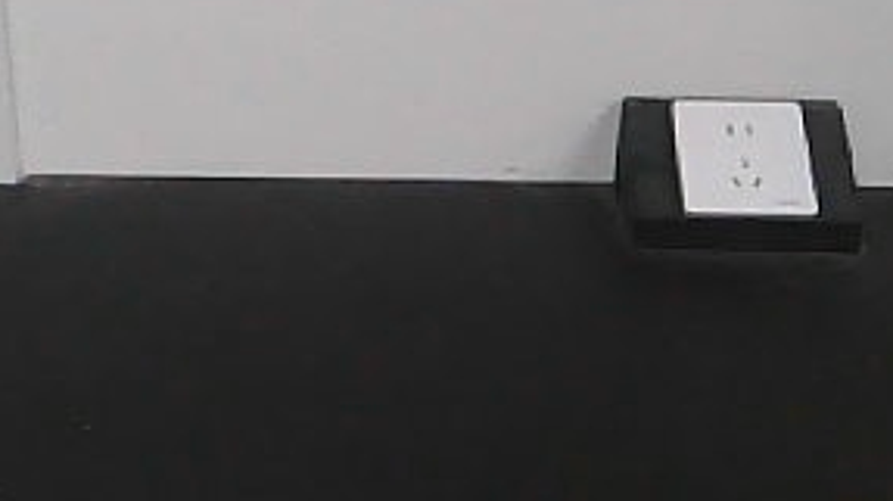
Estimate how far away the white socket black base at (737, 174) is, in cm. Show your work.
Edges: (737, 98), (737, 250)
Actual span: about 10.5 cm
Span in the image = 250 - 98 = 152 px
Focal length: about 1530 px
Depth = focal length * actual span / span in the image = 1530 * 10.5 / 152 = 105.7 cm
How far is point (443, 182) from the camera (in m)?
1.081
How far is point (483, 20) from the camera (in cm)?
103.5
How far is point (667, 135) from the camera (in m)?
1.014
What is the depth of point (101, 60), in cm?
105.6
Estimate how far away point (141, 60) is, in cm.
105.7
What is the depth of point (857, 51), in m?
1.037
